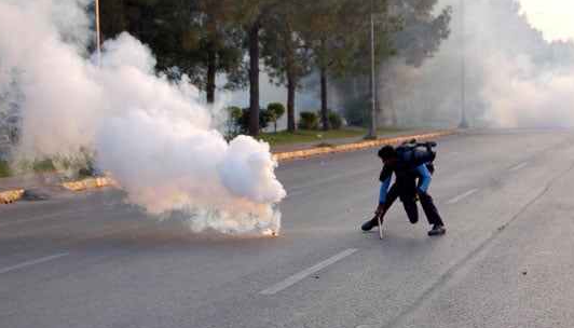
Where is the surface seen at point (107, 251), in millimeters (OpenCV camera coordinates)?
(-1995, 977, 10249)

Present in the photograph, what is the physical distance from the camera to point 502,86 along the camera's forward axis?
7838cm

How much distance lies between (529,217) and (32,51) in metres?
7.33

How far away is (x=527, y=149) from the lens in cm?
3139

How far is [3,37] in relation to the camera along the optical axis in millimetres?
13076

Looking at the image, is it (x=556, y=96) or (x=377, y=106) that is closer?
(x=377, y=106)

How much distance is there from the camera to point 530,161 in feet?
81.1

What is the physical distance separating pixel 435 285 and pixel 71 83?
22.5 ft

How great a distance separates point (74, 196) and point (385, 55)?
32739 mm

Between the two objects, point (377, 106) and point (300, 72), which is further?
point (377, 106)

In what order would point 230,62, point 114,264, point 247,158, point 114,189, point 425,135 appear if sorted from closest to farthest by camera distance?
1. point 114,264
2. point 247,158
3. point 114,189
4. point 230,62
5. point 425,135

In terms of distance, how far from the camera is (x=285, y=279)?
8209 mm

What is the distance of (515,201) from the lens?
14.6 meters

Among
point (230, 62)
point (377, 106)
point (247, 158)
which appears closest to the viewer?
point (247, 158)

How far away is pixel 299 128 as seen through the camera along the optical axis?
49023mm

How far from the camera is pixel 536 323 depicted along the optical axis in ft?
21.1

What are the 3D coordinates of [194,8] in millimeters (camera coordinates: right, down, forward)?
(-3080, -5208, 30719)

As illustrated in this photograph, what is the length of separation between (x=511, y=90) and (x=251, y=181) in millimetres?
68283

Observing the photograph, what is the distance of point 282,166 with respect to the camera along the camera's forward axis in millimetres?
26746

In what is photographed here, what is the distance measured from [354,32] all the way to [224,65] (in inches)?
335

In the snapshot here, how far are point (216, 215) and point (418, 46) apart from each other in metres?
52.7

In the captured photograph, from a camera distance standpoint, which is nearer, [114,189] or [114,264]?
[114,264]

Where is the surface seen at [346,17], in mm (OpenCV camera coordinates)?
(2742, -6695, 41955)
